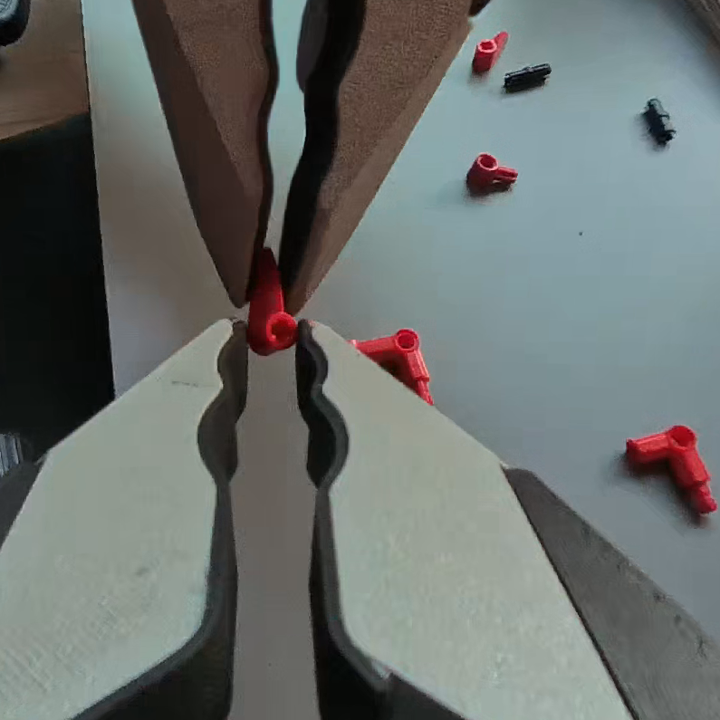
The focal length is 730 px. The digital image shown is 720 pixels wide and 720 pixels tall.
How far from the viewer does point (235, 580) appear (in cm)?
17.3

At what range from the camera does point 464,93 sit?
0.898 ft

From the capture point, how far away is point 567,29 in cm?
29.6

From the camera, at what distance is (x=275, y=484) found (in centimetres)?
19.1

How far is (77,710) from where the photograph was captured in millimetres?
61

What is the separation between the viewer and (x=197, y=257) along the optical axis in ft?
0.74

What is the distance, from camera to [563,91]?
279mm
